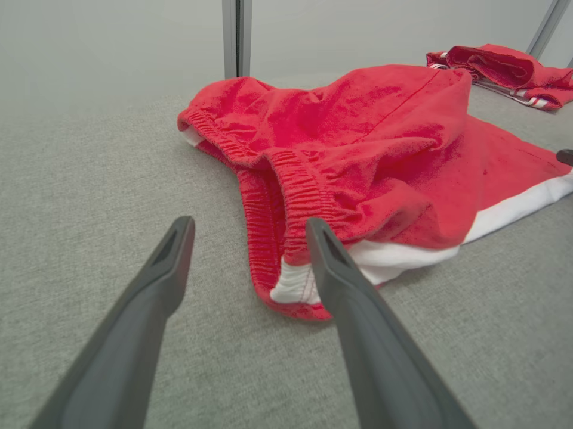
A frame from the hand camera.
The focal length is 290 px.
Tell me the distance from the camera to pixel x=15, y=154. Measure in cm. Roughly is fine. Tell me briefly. About 22 centimeters from the camera.
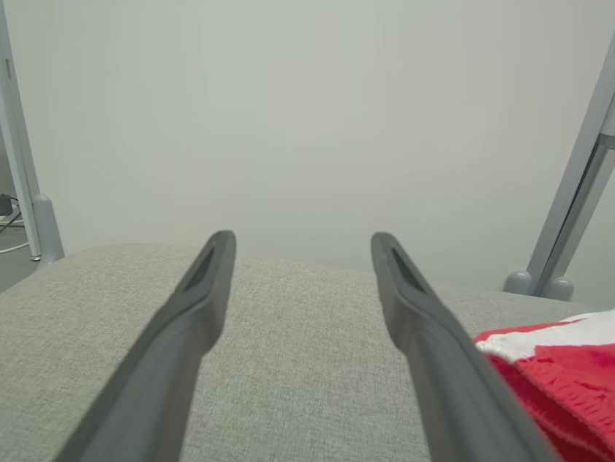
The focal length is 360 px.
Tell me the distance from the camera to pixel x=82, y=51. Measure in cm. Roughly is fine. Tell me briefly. About 61 centimeters from the camera.
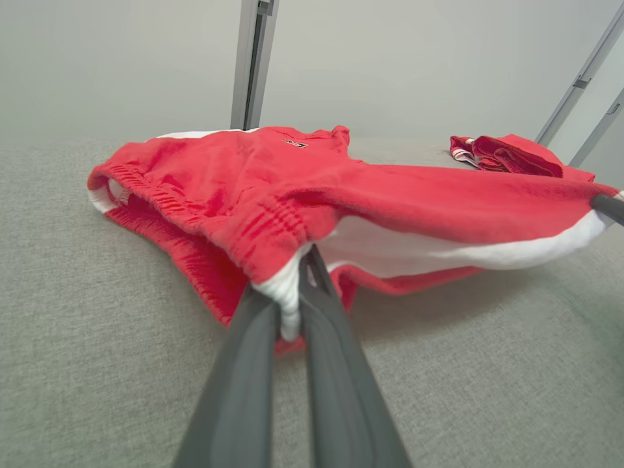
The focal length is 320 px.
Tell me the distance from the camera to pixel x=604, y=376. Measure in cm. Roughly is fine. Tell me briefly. About 21 centimeters from the camera.
